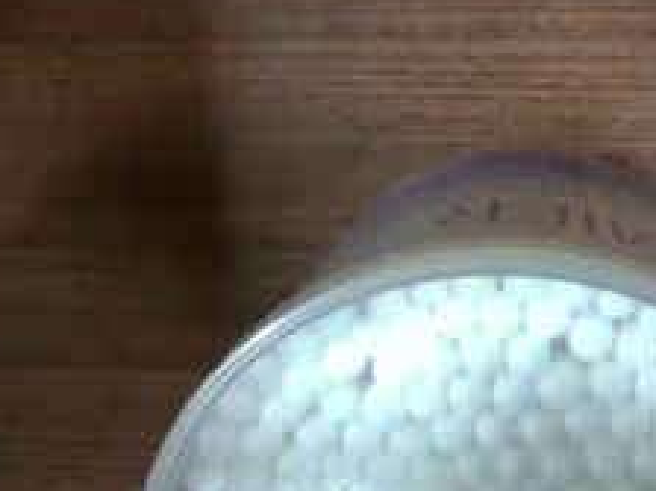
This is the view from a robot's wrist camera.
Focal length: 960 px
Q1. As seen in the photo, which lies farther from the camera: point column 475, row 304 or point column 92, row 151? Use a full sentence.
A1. Of point column 475, row 304 and point column 92, row 151, the camera is farther from point column 92, row 151.

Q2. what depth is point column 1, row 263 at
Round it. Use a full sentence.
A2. Relative to the camera, point column 1, row 263 sits at a depth of 20 cm.

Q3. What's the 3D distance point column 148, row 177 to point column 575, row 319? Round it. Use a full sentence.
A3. Point column 148, row 177 and point column 575, row 319 are 11 cm apart.

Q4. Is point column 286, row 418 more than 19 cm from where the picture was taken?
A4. Nope

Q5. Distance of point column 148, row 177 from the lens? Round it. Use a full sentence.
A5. The distance from the camera to point column 148, row 177 is 18 cm.

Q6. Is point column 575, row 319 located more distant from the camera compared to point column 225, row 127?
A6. Nope

